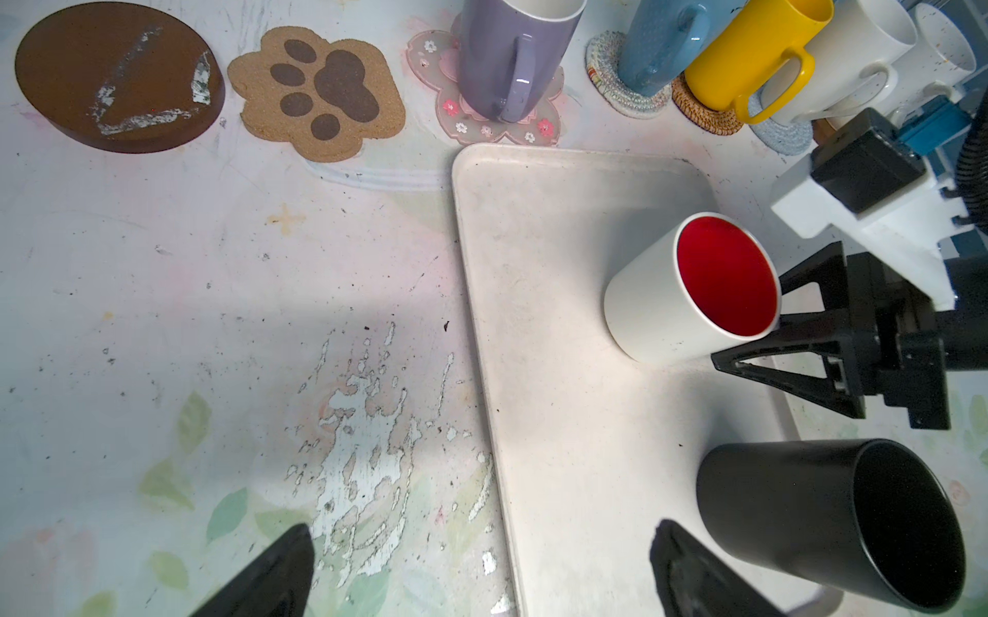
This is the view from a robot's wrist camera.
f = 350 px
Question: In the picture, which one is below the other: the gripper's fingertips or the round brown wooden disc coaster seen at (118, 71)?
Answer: The gripper's fingertips

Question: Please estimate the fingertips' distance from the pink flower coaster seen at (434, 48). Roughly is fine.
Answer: About 370 mm

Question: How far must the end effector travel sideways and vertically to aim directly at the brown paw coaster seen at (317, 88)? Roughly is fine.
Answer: 123 mm left / 127 mm up

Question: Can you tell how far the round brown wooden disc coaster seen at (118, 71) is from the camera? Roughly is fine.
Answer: About 227 mm

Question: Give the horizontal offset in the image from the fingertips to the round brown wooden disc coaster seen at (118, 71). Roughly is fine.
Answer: 233 mm left

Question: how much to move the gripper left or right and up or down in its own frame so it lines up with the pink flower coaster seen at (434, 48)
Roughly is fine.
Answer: 39 mm left / 164 mm up

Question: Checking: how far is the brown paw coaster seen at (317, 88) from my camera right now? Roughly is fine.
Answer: About 268 mm

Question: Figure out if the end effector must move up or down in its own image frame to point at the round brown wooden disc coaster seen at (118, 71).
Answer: Up

